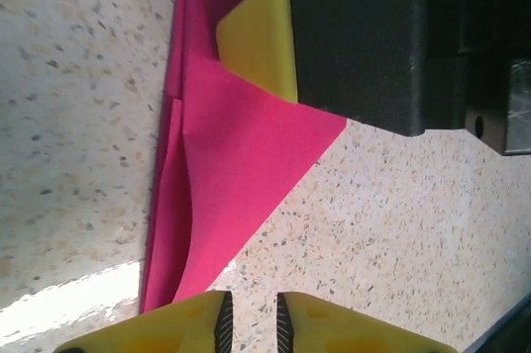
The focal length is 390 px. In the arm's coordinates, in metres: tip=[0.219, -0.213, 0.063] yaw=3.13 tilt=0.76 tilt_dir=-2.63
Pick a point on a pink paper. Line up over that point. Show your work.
Pink paper: pixel (237, 145)
Going straight down, the gripper lands at: (161, 252)
Offset right in the picture ≈ 0.032 m
Offset up in the picture ≈ 0.035 m
Picture right, in the arm's axes = (cos(yaw), sin(yaw)) = (cos(3.13), sin(3.13)) = (-1.000, 0.012)
Picture up, in the arm's axes = (-sin(yaw), cos(yaw)) = (-0.012, -1.000)
Move = offset right * picture right + offset up * picture up = 0.032 * (-1.000, 0.012) + 0.035 * (-0.012, -1.000) = (-0.032, -0.035) m
Target = tip + move = (0.219, -0.213) + (-0.032, -0.035) = (0.187, -0.248) m
Distance to move = sqrt((-0.032)^2 + (-0.035)^2) = 0.047 m
Already lined up (within 0.02 m)? 0.047 >= 0.02, so no
